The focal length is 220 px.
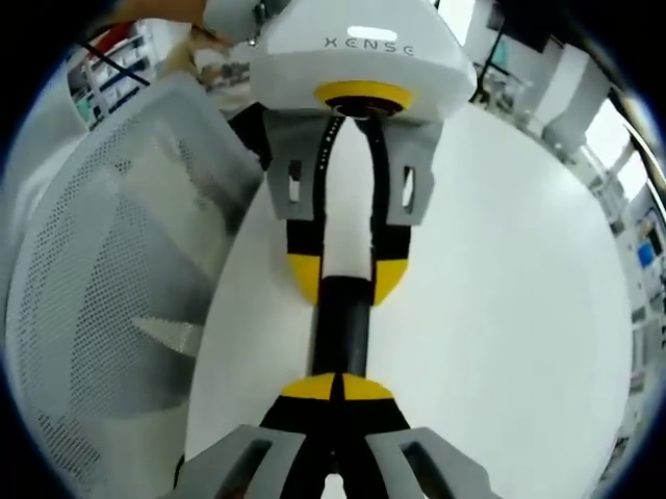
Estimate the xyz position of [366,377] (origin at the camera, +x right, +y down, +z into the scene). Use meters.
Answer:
(0.024, 0.083, 0.151)

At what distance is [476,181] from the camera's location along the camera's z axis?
245 millimetres

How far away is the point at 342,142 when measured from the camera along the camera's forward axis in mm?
251

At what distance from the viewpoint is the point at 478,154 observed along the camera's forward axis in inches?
10.89

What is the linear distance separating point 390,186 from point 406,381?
14.0 cm

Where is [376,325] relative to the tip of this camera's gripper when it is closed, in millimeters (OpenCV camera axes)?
(20, -10, 39)

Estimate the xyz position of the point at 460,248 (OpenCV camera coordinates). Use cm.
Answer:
(12.7, -1.9, 19.9)

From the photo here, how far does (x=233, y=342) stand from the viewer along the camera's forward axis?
15.4 centimetres

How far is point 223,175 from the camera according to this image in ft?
0.629

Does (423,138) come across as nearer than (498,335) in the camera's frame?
Yes

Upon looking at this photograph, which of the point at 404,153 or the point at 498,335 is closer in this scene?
the point at 404,153

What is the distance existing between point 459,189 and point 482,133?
24.9cm

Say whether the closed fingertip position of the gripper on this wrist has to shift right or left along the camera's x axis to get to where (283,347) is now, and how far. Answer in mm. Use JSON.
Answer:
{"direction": "left", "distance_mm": 51}

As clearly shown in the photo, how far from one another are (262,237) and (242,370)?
0.381ft

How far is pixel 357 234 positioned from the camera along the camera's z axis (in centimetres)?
19.7

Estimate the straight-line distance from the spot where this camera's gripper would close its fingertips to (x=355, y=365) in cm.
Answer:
2.2

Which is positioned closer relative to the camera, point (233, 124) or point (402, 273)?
point (402, 273)

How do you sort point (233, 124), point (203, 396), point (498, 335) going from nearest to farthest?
point (203, 396) → point (498, 335) → point (233, 124)

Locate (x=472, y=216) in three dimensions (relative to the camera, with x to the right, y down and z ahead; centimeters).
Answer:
(16.1, -6.0, 21.7)

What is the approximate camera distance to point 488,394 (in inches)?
5.60

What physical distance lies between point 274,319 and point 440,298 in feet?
0.464

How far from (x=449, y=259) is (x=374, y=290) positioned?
0.295ft

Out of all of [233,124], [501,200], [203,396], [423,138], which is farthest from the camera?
[233,124]

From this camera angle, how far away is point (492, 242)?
0.205 meters

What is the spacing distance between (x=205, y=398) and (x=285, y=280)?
125mm

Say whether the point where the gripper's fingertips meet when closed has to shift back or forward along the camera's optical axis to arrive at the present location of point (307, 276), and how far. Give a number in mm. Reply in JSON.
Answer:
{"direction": "forward", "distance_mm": 26}

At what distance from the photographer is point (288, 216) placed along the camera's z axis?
129 mm
